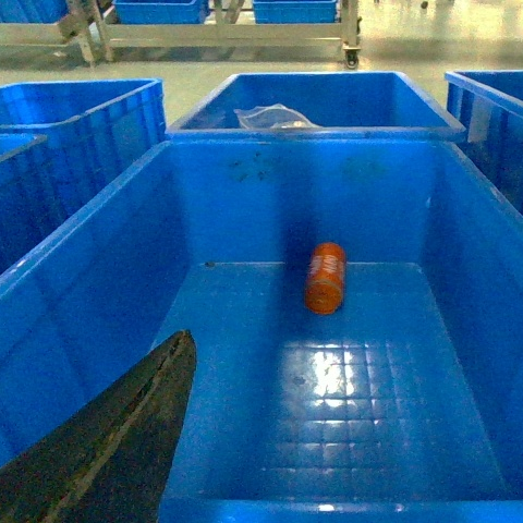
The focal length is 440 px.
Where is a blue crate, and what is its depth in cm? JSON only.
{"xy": [393, 114], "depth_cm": 86.2}
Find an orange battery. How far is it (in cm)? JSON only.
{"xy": [328, 262], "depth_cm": 49.7}
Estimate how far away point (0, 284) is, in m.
0.243
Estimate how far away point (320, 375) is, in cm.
40.5
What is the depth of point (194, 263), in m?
0.549
